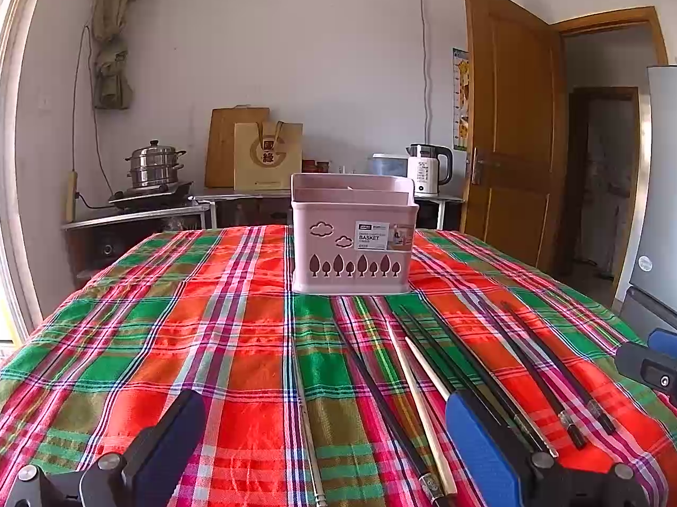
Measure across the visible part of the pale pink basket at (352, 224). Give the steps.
Actual size ≈ 13.7 cm
Opposite edges: (294, 234), (413, 234)
Size in the image = 413 - 294 = 119 px
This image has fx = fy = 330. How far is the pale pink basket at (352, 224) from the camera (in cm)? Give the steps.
Distance = focal length × actual size / size in the image = 330 × 13.7 / 119 = 38.0 cm
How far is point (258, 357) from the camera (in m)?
0.27
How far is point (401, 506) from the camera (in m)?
0.14
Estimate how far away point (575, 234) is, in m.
2.61
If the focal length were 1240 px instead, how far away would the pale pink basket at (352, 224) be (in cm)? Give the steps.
Distance = focal length × actual size / size in the image = 1240 × 13.7 / 119 = 142.8 cm
